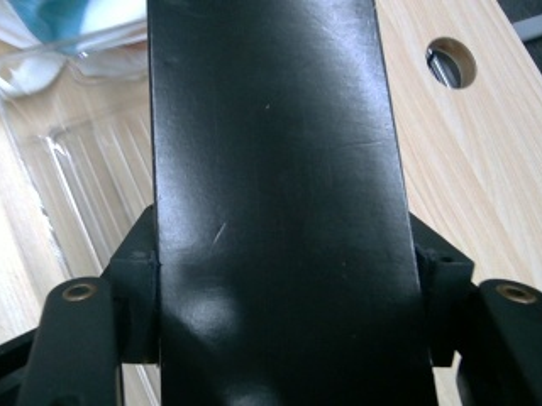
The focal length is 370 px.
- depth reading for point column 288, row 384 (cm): 7.0
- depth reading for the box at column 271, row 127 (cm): 7.9
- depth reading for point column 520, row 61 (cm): 35.1
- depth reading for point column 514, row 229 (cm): 30.8
